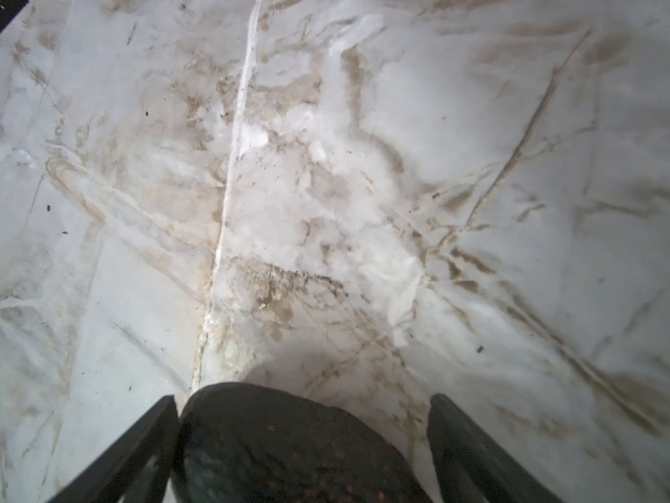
The additional distance from the camera to pixel (514,322), beyond the dark oval fruit near (282,449), is 1.3 in.
Pixel (454,333) and pixel (167,244) differ in depth, and the closer of them is pixel (454,333).
The image puts pixel (539,227) at a depth of 4.5 in.
Pixel (313,310) sits 4.9 in from the camera.
Looking through the camera, pixel (265,238) is about 5.3 in away.
Seen from the camera, pixel (373,324) lies at a depth of 4.7 in.
The actual distance between pixel (514,322) and the dark oval fruit near (282,449) is close to 3.6 in.
distance from pixel (167,244) to pixel (313,310) is roughly 3.5 in
